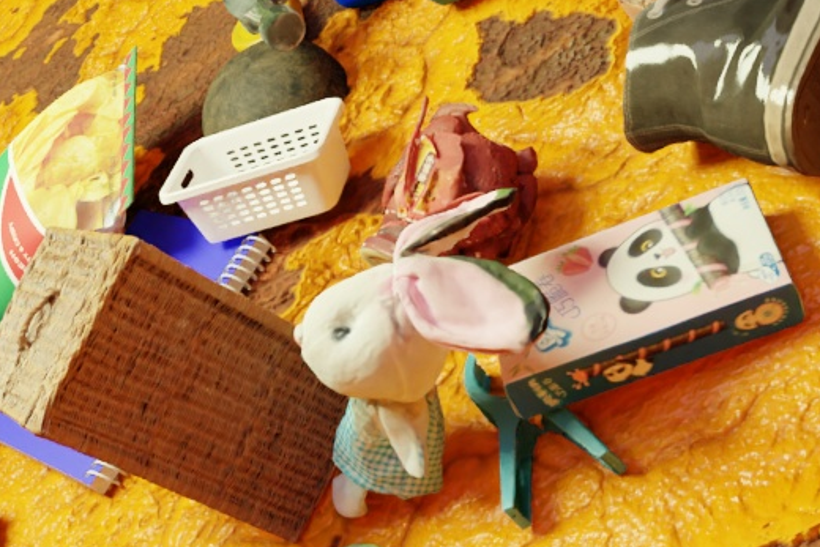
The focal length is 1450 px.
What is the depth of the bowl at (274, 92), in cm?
109.4
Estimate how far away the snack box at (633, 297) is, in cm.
75.9
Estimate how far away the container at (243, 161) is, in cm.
100.9
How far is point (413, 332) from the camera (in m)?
0.717
